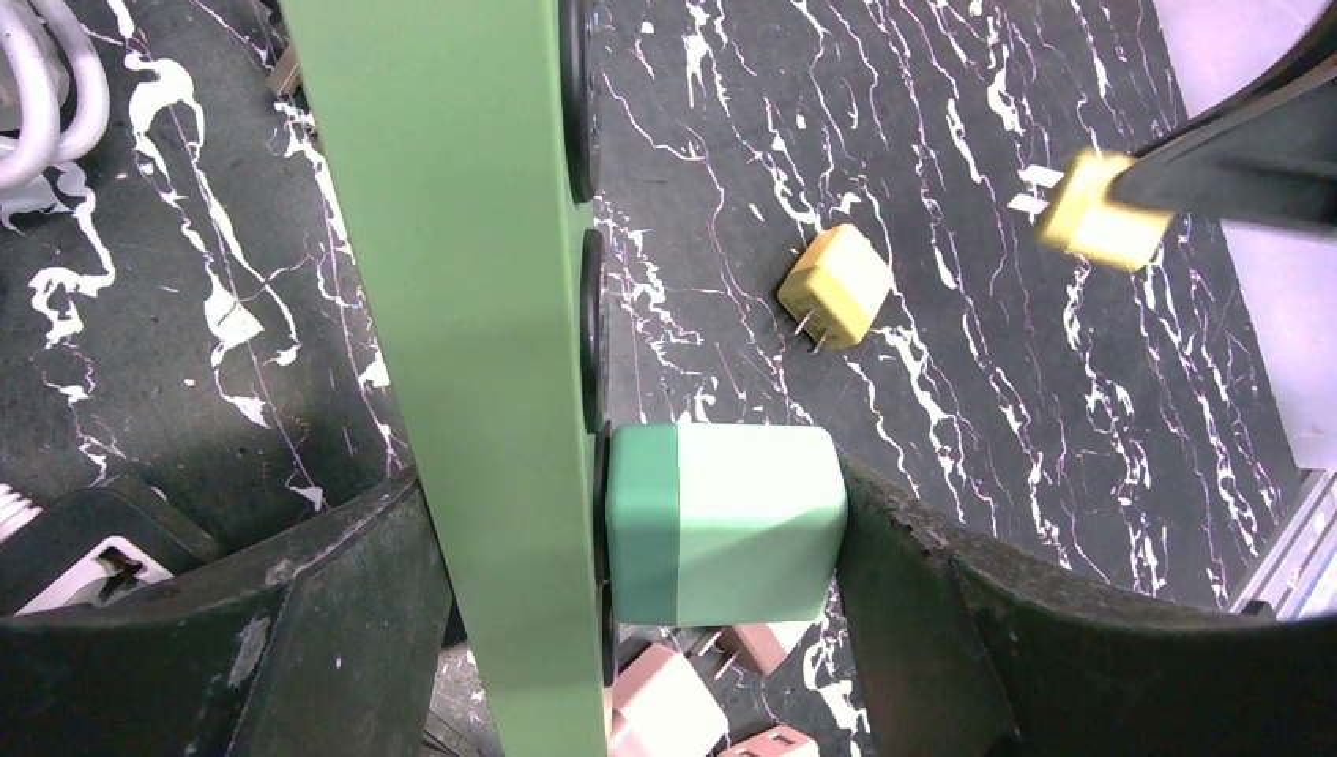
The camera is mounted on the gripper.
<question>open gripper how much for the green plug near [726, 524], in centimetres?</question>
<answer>4.4 centimetres</answer>
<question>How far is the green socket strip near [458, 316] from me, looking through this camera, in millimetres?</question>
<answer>92 millimetres</answer>
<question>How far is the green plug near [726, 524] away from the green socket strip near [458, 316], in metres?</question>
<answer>0.061 metres</answer>
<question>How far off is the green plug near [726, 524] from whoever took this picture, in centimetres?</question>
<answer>12.3 centimetres</answer>
